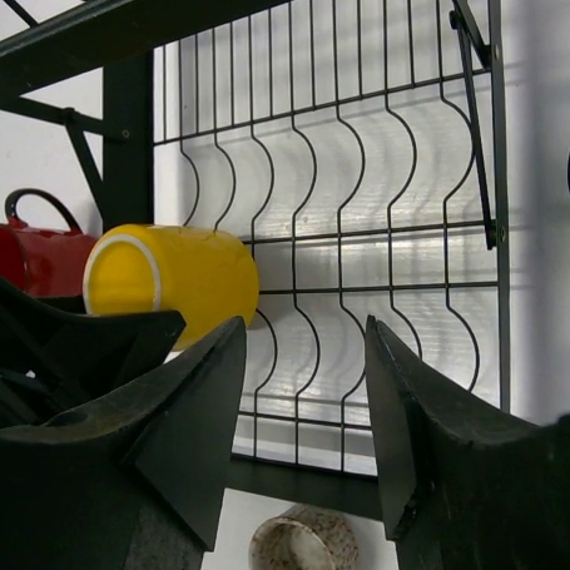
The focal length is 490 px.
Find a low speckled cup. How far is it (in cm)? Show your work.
Location: (326, 541)
Edge pixels: (252, 539), (355, 539)
Span in pixels = 355 - 252 = 103 px
True span ≈ 7.2 cm
Depth = focal length × true span / span in pixels = 490 × 7.2 / 103 = 34.3 cm
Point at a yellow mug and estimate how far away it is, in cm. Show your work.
Location: (144, 267)
Edge pixels: (85, 277), (256, 296)
Span in pixels = √((256 - 85)² + (296 - 277)²) = 172 px
True span ≈ 11.2 cm
Depth = focal length × true span / span in pixels = 490 × 11.2 / 172 = 31.9 cm
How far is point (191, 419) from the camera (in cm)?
9.1
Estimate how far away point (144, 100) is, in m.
0.403
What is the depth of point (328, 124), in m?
0.358
